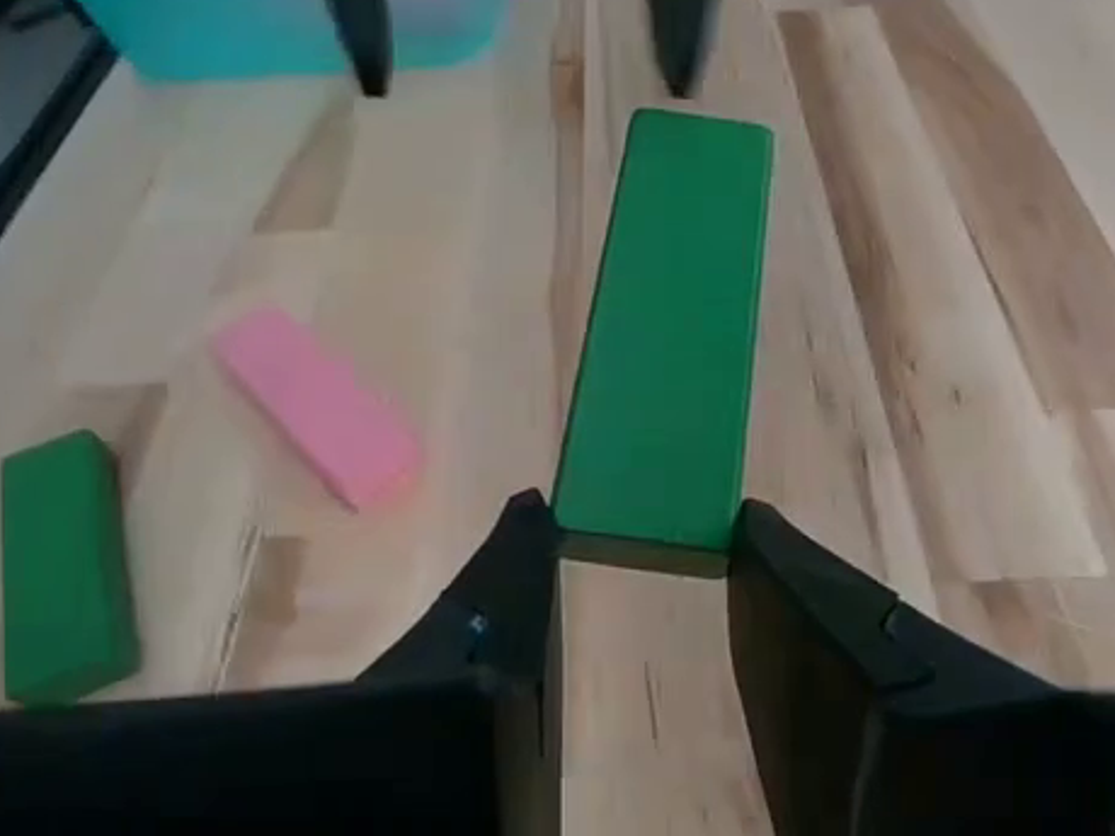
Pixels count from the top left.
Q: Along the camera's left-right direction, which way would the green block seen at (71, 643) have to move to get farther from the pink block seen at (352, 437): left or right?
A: left
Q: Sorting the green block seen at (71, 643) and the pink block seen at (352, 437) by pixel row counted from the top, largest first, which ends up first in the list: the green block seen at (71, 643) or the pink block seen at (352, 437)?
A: the green block
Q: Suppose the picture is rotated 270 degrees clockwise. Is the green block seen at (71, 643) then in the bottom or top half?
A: bottom
